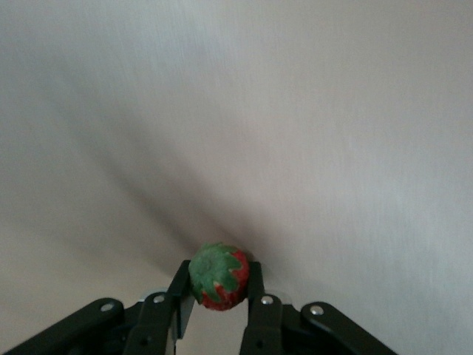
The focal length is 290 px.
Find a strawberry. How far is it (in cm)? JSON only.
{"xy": [219, 269], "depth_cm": 13.4}
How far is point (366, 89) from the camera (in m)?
0.14
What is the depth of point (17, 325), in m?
0.17
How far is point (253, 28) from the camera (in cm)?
14.2
